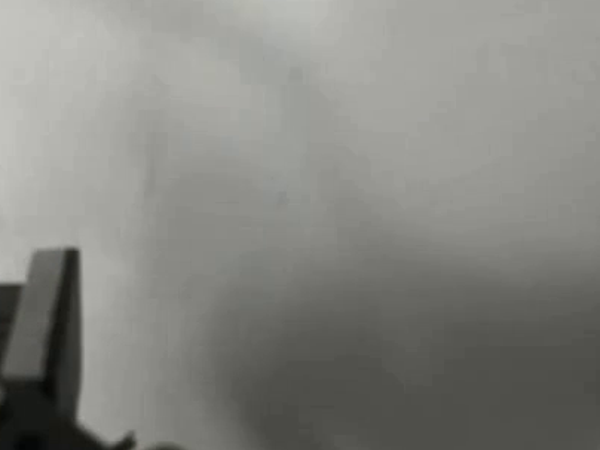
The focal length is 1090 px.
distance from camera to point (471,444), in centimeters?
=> 17.9
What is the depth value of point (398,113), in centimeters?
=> 17.5
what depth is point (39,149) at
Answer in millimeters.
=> 197
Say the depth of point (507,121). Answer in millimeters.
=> 168
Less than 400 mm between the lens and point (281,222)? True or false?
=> True
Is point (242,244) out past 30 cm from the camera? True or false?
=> False
